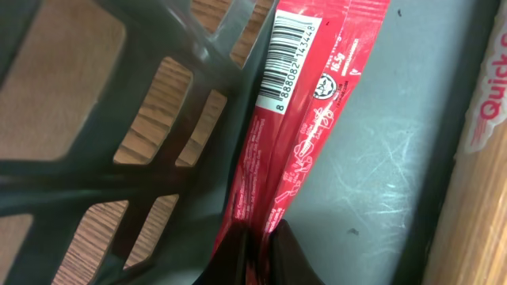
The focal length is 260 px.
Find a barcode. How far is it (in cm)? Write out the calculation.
Pixel: (295, 27)
Endpoints: (268, 109), (298, 15)
Size in pixels = √((298 − 268)² + (109 − 15)²) = 99 px
Real size ≈ 3.5 cm
Distance = focal length × real size / size in pixels = 260 × 3.5 / 99 = 9.2 cm
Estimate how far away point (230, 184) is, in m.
0.099
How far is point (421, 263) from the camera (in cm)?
8.7
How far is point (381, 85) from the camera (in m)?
0.094
